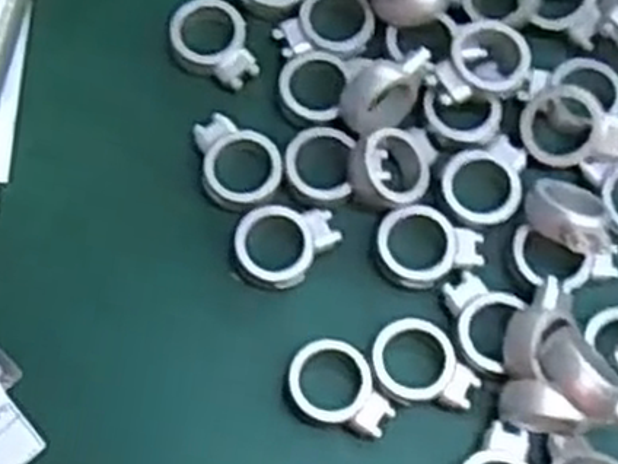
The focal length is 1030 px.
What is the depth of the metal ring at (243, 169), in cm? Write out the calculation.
Edge pixels: (223, 115), (223, 208)
Real size ≈ 3.1 cm
Size in the image = 208 − 115 = 93 px
Depth = focal length × real size ÷ size in the image = 1030 × 3.1 ÷ 93 = 34.3 cm
